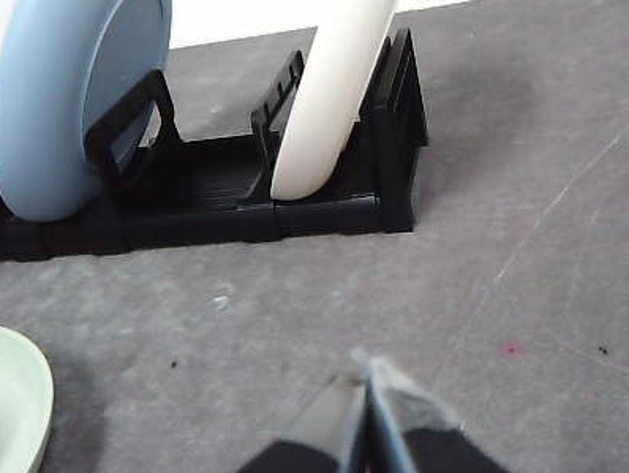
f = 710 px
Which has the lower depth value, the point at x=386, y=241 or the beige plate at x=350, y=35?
The beige plate at x=350, y=35
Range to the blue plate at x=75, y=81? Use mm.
376 mm
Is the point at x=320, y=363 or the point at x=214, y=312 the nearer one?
The point at x=320, y=363
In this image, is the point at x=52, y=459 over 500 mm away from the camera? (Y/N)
N
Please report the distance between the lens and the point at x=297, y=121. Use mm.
332 mm
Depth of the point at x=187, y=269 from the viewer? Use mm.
417 mm
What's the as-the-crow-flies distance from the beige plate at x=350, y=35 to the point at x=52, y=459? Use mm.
223 mm
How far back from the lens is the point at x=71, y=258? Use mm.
459 mm
